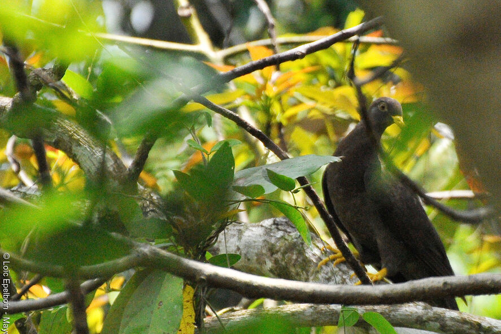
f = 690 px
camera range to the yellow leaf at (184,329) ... 86.3 cm
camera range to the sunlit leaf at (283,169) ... 82.4 cm
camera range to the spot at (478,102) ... 47.8 cm
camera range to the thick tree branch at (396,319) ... 89.7 cm
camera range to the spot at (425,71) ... 48.9 cm
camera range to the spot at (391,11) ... 48.4 cm
